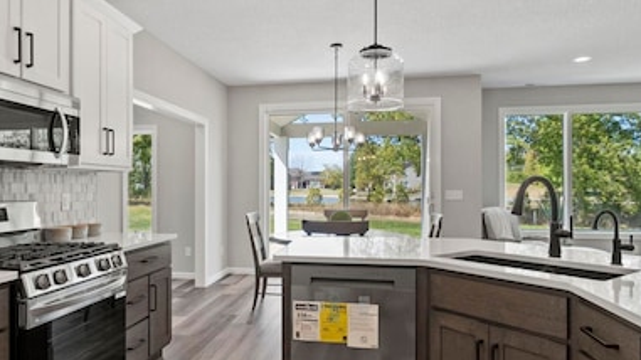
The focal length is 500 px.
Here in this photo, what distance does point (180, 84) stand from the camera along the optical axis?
515 centimetres

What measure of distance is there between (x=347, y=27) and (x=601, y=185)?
475 cm

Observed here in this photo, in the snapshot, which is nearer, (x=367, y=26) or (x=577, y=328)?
(x=577, y=328)

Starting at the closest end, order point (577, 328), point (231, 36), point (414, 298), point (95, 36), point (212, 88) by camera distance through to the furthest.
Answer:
point (577, 328), point (414, 298), point (95, 36), point (231, 36), point (212, 88)

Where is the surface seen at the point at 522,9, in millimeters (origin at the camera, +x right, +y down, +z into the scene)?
(1560, -1332, 4074)

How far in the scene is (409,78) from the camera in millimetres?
6513

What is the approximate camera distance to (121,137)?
130 inches

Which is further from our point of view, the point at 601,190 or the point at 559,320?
the point at 601,190

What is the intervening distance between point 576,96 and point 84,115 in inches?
258

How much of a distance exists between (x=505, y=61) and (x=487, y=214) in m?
1.80

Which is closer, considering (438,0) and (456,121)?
(438,0)

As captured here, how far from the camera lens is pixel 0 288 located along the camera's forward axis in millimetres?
1845

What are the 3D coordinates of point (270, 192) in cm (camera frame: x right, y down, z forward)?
(-70, 17, 679)

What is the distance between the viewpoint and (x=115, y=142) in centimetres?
322

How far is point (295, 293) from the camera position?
2.51m

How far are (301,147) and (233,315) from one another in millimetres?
3002

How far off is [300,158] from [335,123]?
0.99m

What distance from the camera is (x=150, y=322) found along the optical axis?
3.16 meters

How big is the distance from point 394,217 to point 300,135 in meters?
1.71

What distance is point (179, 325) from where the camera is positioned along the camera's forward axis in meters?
4.29

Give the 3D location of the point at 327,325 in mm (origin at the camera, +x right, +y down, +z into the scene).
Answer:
(26, 710, 2466)

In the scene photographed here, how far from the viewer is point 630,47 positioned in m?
5.31

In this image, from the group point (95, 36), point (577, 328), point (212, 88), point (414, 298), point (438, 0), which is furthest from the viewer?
point (212, 88)
